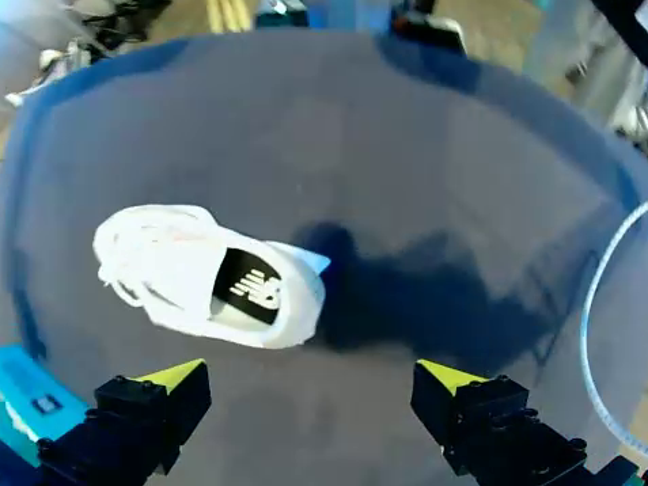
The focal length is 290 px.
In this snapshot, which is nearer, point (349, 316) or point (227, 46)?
point (349, 316)

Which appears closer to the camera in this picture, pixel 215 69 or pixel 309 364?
pixel 309 364

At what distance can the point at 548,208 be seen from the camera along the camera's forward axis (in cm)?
28.2

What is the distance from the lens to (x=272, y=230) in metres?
0.305

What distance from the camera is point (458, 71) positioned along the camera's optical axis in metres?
0.302

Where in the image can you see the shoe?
[213,281]

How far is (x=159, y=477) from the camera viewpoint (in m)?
0.289

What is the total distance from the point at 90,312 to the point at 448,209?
20.09 inches

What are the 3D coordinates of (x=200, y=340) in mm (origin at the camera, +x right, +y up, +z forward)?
(-145, -114, 303)

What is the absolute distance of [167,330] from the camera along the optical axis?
0.307 metres

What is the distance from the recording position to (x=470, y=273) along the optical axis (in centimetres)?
28.5

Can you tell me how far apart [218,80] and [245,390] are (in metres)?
0.397

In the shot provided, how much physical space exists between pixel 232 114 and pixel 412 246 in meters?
0.263

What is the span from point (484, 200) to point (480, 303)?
0.381 feet

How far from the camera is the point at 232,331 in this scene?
0.217 meters

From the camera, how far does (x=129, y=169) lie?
32.9 cm

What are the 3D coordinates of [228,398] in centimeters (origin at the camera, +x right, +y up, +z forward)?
(-11.3, -18.6, 29.4)
